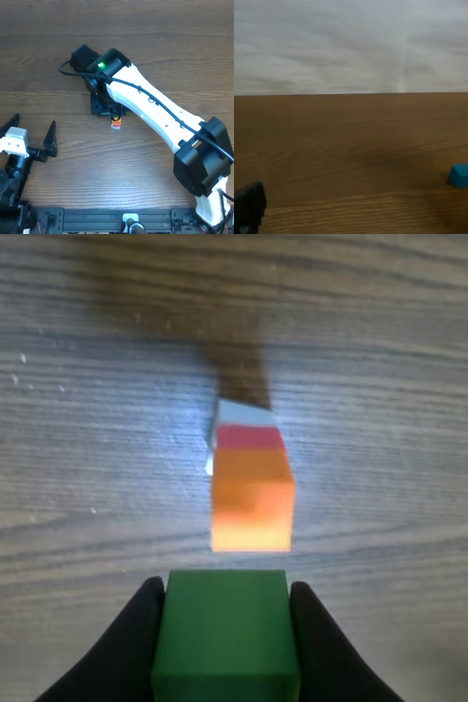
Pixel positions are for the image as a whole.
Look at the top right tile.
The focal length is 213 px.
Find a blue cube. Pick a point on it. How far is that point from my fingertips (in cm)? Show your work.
Where the fingertips would meet: pixel (365, 196), depth ≈ 9.6 cm
Blue cube: pixel (461, 176), depth ≈ 33.1 cm
Ahead = object depth - fingertip depth = 33.1 - 9.6 = 23.5 cm
Right of the fingertips ≈ 15.1 cm
Down from the fingertips ≈ 5.5 cm
Distance = √(ahead² + right² + down²) = √(23.5² + 15.1² + 5.5²) = 28.5 cm
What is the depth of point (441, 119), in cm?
54.6
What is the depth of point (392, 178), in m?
0.352
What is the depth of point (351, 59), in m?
0.602
